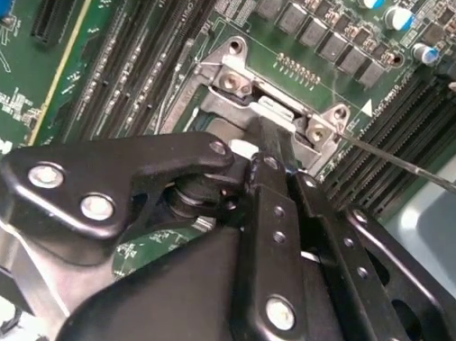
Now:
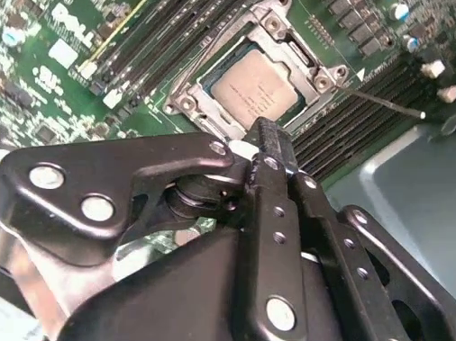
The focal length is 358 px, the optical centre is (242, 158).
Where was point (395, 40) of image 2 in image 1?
[403, 53]
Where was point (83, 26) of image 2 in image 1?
[8, 142]
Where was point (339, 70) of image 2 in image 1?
[336, 111]
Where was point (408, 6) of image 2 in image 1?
[410, 7]
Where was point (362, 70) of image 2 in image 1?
[368, 103]
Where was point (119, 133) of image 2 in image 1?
hidden
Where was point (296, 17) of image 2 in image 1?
[260, 62]
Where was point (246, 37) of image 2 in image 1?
[200, 109]
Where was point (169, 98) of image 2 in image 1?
hidden
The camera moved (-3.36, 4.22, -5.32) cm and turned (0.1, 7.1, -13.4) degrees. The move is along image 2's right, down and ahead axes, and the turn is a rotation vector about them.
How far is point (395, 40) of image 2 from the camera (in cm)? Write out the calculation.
In image 1: (403, 53)
Lens distortion: small
Without the rotation = (403, 53) rotated by (-0.1, -7.1, 13.4) degrees = (371, 92)
Disparity in y = 92 - 40 = 52 px
Pixels from centre = 92 - 158 = -66 px
Depth = (focal length * move down - pixels from centre * move ahead) / disparity = (358 * 4.22 - (-66) * (-5.32)) / 52 = (1510.76 - 351.12) / 52 = 1159.64 / 52 = 22.3 cm
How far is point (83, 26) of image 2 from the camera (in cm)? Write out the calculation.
In image 1: (8, 142)
Lens distortion: small
Without the rotation = (8, 142) rotated by (-0.1, -7.1, 13.4) degrees = (-49, 77)
Disparity in x = -49 - 83 = -132 px
Pixels from centre = -49 - 242 = -291 px
Depth = (focal length * move right - pixels from centre * move ahead) / disparity = (358 * (-3.36) - (-291) * (-5.32)) / (-132) = (-1202.88 - 1548.12) / (-132) = -2751 / (-132) = 20.8 cm
